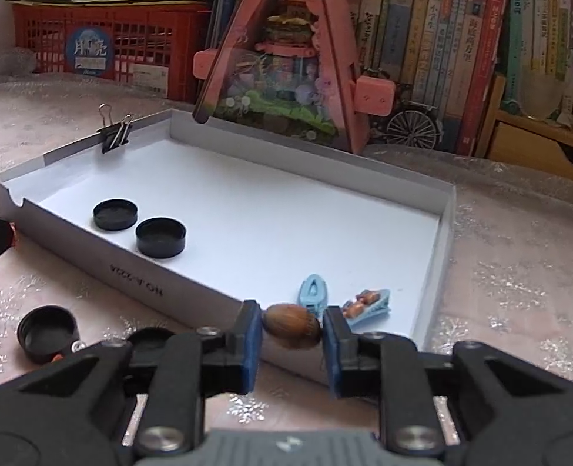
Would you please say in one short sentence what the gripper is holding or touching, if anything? The gripper is holding a small, shiny brown object that looks like a nut.
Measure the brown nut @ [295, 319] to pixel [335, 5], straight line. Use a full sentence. The real-world distance between the brown nut @ [295, 319] and pixel [335, 5] is approximately 14.1 inches.
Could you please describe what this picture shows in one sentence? A black two-fingered gripper is in front of a shallow white tray with a few small items in it, on a speckled surface with books and a red basket in the background.
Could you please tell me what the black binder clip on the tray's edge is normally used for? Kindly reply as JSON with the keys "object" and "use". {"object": "black binder clip", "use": "holding sheets of paper together"}
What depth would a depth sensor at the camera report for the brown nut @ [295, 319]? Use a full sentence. The brown nut @ [295, 319] lies at roughly 5.4 inches from the camera.
